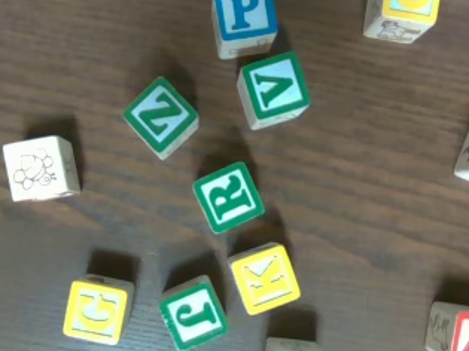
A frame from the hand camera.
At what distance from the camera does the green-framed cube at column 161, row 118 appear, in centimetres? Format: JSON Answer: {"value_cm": 25.3}
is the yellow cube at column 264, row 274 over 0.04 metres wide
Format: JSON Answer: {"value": false}
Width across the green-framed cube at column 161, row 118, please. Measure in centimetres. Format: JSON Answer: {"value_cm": 3.3}
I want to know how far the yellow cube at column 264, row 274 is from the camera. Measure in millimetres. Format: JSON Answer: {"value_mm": 256}
